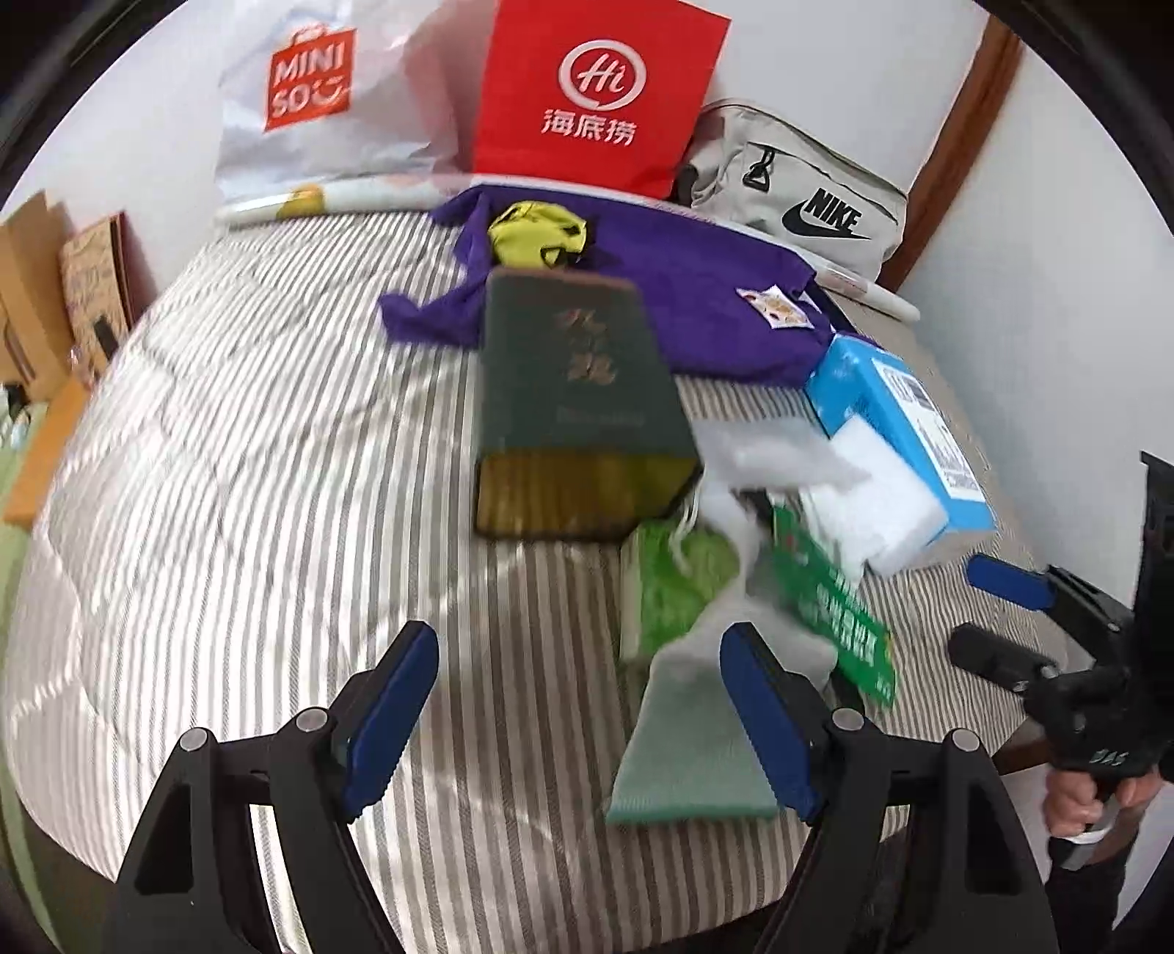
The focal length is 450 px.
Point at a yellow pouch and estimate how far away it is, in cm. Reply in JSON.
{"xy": [540, 232], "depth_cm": 26.7}
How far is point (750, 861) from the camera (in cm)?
13.5
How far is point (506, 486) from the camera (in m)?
0.154
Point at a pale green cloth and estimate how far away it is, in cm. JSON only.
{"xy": [689, 756], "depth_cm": 14.3}
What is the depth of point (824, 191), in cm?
38.4
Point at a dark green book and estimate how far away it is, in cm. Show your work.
Pixel: (580, 390)
Opposite edges: (480, 403), (683, 409)
Apparent size = √((683 - 480)² + (409 - 403)²) = 203 px
Actual size ≈ 7.4 cm
Distance from the camera = focal length · actual size / apparent size = 450 · 7.4 / 203 = 16.4 cm
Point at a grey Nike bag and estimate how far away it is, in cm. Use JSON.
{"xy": [799, 199], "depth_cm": 39.1}
